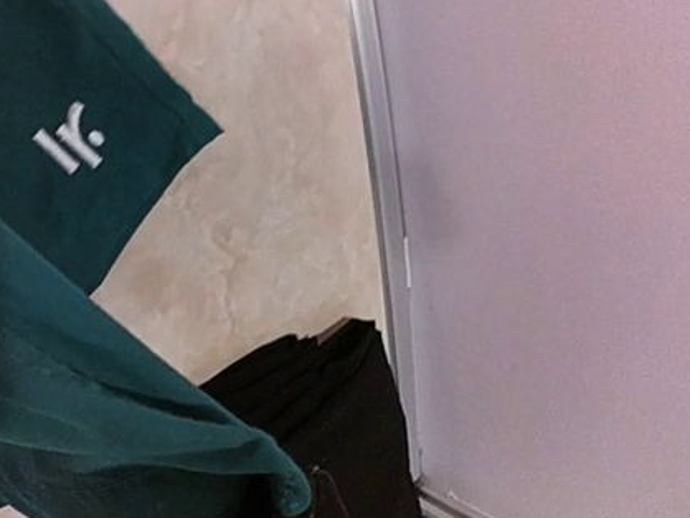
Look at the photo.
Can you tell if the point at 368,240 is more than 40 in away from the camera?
Nope.
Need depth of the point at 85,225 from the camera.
Around 0.244 m.
